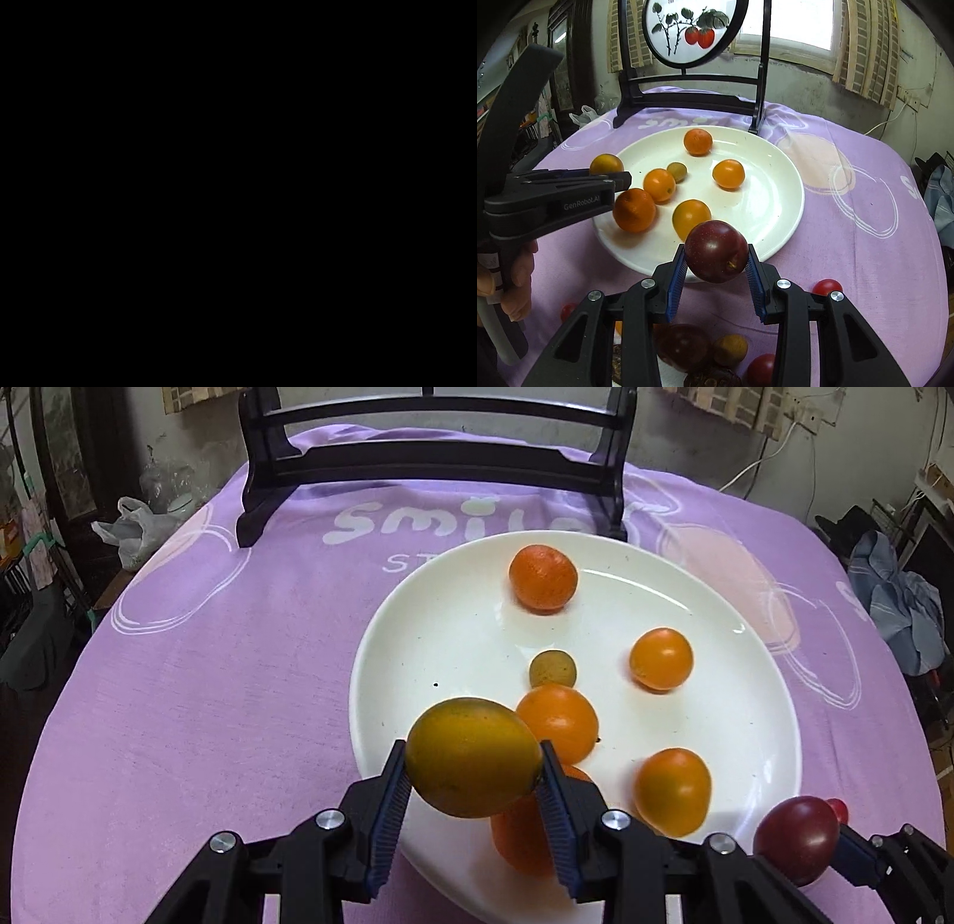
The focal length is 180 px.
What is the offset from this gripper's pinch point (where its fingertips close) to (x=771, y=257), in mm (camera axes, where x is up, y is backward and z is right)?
(-18, -43, 55)

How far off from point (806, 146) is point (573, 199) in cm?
34.2

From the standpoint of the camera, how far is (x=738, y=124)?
35.6cm

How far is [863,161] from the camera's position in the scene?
273mm

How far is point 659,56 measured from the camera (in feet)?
1.03

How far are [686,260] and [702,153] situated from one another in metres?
0.20

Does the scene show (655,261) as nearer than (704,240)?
No

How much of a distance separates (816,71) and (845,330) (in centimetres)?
100.0

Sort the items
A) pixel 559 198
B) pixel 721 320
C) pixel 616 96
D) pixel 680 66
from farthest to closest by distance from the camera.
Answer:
pixel 616 96 → pixel 680 66 → pixel 721 320 → pixel 559 198

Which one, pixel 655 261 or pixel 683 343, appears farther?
pixel 655 261

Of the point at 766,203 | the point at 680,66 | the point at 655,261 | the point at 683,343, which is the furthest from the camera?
the point at 680,66

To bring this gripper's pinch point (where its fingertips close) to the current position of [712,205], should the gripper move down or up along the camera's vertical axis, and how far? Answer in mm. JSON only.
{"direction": "up", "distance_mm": 34}

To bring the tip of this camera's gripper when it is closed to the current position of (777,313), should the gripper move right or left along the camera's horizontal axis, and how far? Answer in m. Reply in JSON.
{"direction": "right", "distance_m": 0.025}

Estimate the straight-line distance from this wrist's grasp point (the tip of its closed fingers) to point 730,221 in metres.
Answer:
0.07

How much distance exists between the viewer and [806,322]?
2.07 inches

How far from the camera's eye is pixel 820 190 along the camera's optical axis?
0.23 meters

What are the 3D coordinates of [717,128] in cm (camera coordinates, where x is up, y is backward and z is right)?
(12.5, -29.0, 0.3)

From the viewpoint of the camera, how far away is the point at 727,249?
96mm

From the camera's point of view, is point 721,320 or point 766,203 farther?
point 766,203

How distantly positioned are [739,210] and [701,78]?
29.4cm

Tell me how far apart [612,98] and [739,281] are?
1.54 meters

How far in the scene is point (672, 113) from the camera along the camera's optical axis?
1.283ft

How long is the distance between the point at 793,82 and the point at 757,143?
75.8 cm

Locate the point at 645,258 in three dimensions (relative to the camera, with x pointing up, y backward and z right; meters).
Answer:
(-0.051, -0.155, -0.065)

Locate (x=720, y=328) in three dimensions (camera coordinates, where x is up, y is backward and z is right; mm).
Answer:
(-105, -129, 4)

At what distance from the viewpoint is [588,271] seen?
15.4 cm

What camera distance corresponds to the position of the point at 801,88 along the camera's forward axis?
0.72 m
